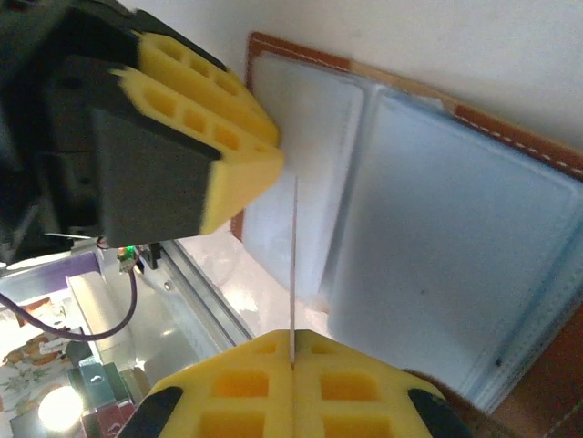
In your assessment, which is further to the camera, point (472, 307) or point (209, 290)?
point (209, 290)

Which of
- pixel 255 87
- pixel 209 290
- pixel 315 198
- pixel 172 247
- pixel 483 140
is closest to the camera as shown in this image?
pixel 483 140

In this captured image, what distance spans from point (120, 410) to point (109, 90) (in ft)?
2.108

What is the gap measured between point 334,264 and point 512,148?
0.073 m

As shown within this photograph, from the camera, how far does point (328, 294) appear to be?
0.147m

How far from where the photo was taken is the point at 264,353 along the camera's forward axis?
0.077 metres

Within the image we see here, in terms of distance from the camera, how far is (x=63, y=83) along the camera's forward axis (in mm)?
95

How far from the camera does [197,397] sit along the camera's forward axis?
61 mm

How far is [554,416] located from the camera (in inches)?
3.45

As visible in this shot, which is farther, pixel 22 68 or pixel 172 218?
pixel 172 218

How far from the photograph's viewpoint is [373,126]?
0.352 ft

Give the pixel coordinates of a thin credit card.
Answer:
(293, 265)

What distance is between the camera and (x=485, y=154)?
8.3 centimetres

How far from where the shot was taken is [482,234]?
8.8 centimetres

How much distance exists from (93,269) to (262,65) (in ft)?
2.692

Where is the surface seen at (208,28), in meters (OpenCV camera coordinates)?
(-0.042, -0.097, 0.181)

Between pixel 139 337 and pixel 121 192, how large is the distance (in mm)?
636

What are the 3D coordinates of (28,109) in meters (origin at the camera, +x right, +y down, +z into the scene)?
(-0.069, -0.029, 0.094)
